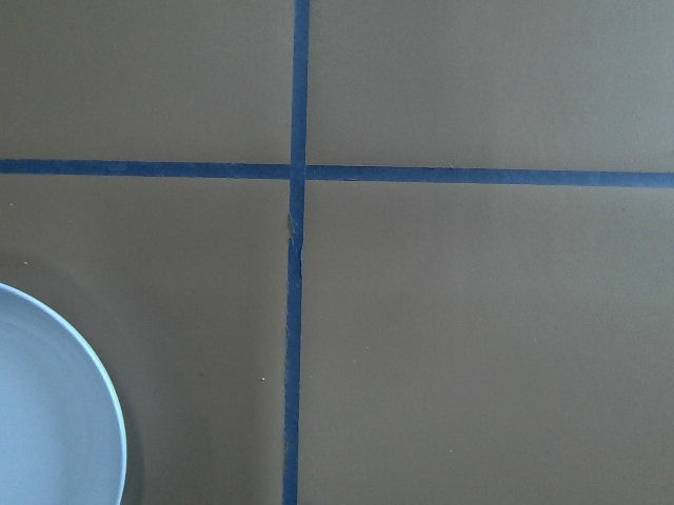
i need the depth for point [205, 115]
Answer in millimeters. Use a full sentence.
In camera coordinates, point [205, 115] has a depth of 330 mm.
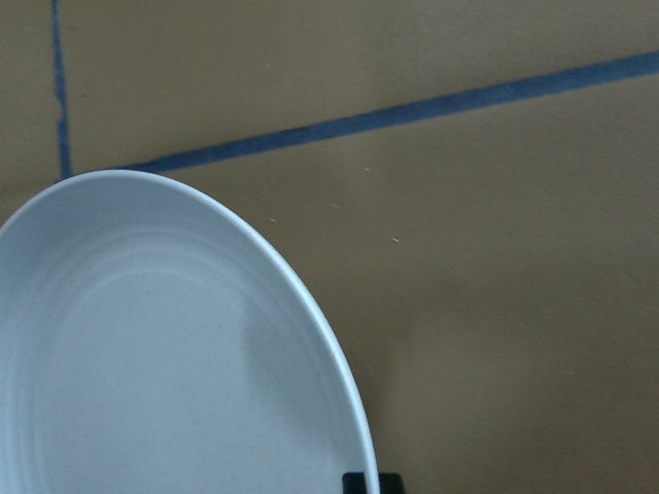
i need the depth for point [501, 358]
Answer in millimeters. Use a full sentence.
In camera coordinates, point [501, 358] has a depth of 227 mm.
